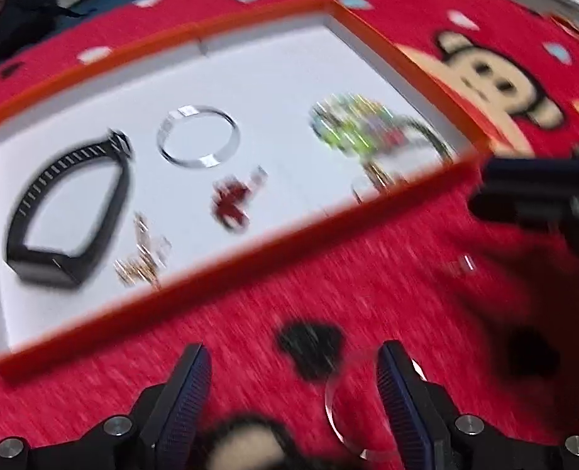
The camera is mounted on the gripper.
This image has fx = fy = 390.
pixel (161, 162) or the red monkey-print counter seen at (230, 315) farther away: Pixel (161, 162).
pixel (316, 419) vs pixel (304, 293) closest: Pixel (316, 419).
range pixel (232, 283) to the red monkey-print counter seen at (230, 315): 0.016 m.
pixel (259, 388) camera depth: 0.158 m.
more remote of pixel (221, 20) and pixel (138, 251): Pixel (221, 20).
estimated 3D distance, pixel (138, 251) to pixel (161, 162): 0.061 m.
